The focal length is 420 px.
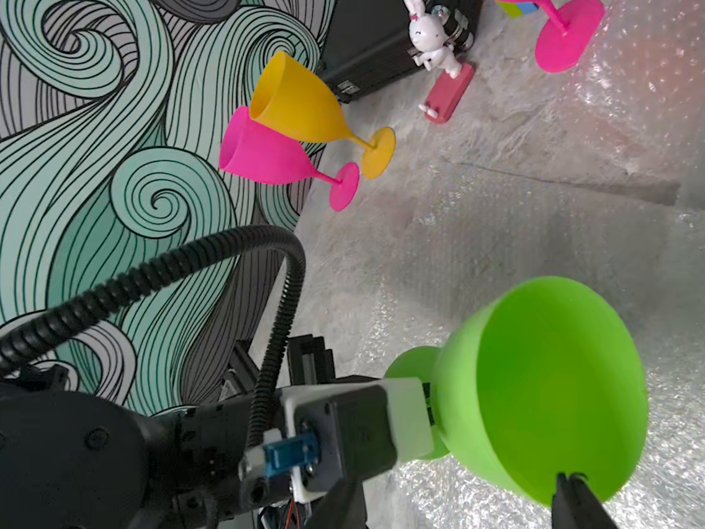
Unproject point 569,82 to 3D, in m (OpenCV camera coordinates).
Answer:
(0.148, -0.116, 0.260)

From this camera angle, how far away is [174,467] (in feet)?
0.72

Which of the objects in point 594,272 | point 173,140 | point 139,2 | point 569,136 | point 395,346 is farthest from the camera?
point 173,140

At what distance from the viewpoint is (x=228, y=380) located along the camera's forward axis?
81.2 cm

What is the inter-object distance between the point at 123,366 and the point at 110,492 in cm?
64.6

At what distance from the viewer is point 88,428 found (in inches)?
6.69

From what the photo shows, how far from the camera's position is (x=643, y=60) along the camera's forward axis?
0.765ft

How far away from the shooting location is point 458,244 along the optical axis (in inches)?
16.61

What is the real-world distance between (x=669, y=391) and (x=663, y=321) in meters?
0.04

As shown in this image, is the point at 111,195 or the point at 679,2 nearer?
the point at 679,2

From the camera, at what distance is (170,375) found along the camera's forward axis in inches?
31.19

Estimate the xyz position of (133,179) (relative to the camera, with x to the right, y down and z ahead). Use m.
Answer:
(-0.304, -0.115, 0.690)

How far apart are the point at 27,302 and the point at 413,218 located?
54.6 centimetres

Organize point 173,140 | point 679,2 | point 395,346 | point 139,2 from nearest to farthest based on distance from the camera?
point 679,2, point 395,346, point 139,2, point 173,140

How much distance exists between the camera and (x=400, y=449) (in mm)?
170

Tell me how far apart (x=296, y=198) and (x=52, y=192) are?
0.33 meters

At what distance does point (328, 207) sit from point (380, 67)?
0.675 feet

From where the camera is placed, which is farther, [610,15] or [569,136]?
[569,136]

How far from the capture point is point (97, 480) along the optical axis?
6.55 inches

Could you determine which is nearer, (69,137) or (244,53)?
(69,137)

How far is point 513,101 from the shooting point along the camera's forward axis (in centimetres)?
41.2

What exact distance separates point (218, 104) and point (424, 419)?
65.0 cm

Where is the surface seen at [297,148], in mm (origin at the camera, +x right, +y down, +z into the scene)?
(-65, -144, 584)
